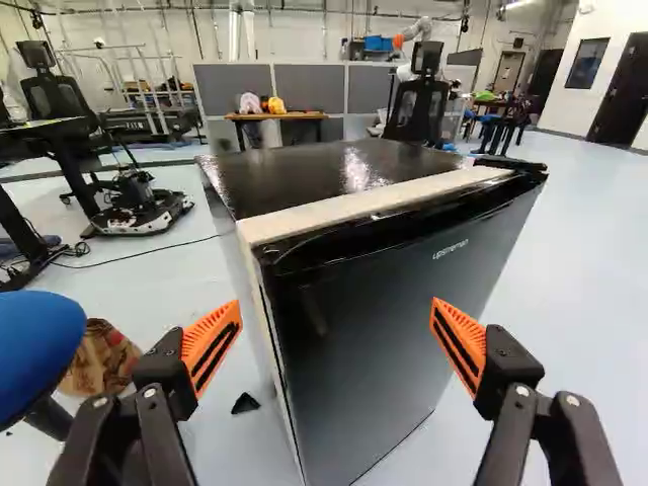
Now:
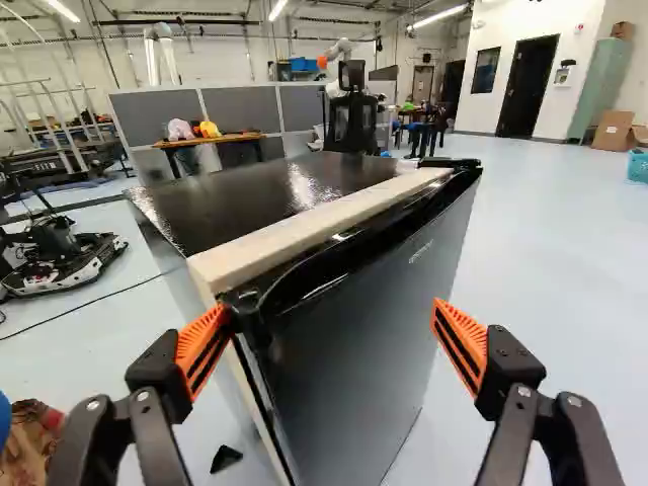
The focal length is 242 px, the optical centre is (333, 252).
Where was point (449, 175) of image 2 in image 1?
[506, 177]
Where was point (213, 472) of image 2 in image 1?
[234, 413]
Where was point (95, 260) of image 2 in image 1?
[166, 214]
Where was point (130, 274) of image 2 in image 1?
[192, 231]
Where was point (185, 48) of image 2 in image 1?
[265, 21]
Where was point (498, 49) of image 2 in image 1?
[607, 40]
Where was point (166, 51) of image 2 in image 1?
[247, 24]
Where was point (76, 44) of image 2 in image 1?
[170, 12]
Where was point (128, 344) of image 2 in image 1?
[182, 290]
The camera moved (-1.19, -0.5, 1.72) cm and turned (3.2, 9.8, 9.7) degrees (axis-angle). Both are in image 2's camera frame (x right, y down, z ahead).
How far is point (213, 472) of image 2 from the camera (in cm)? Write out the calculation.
Same point in image 1: (234, 413)
Lens distortion: small
With the camera's turn undone = (234, 413) rotated by (-3.2, -9.8, -9.7) degrees = (211, 468)
Disparity in y = 468 - 472 = -4 px, too small to triangulate
Depth by eye ≈ 69.2 cm
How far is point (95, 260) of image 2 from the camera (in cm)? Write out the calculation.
Same point in image 1: (166, 214)
Lens distortion: small
With the camera's turn undone = (166, 214) rotated by (-3.2, -9.8, -9.7) degrees = (93, 260)
Disparity in x = 93 - 95 = -2 px, too small to triangulate
Depth by eye ≈ 159.5 cm
